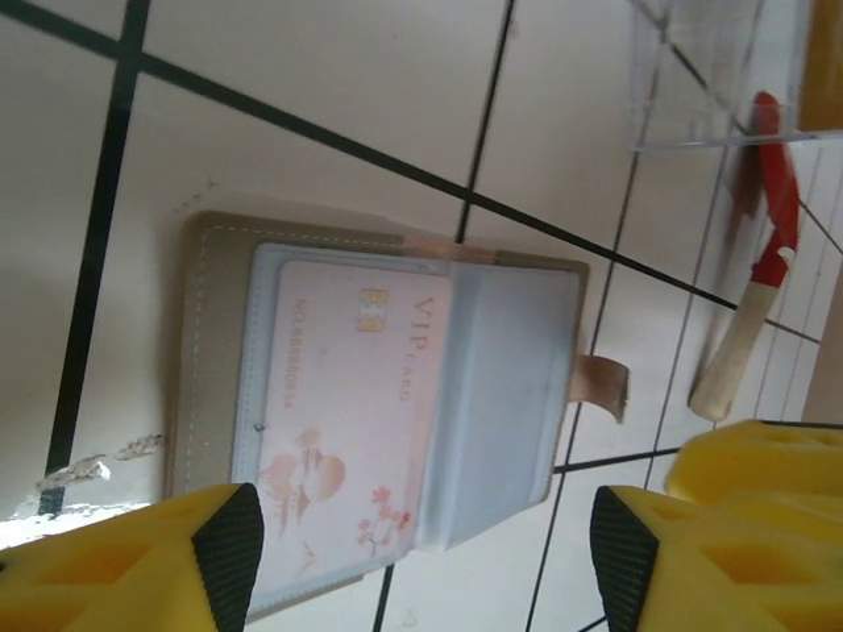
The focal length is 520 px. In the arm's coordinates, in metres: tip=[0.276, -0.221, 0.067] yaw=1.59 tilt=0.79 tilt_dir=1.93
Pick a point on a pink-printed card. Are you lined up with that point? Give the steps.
Pink-printed card: at (358, 339)
Going straight down, the gripper lands at: (290, 426)
Offset right in the picture ≈ 0.020 m
Offset up in the picture ≈ 0.020 m
Picture right, in the arm's axes = (cos(yaw), sin(yaw)) = (cos(1.59), sin(1.59)) = (-0.019, 1.000)
Picture up, in the arm's axes = (-sin(yaw), cos(yaw)) = (-1.000, -0.019)
Move = offset right * picture right + offset up * picture up = 0.020 * (-0.019, 1.000) + 0.020 * (-1.000, -0.019) = (-0.020, 0.020) m
Target = tip + move = (0.276, -0.221) + (-0.020, 0.020) = (0.256, -0.201) m
Length of the move = sqrt((-0.020)^2 + 0.020^2) = 0.028 m
Lined up (within 0.02 m)? 0.028 >= 0.02, so no
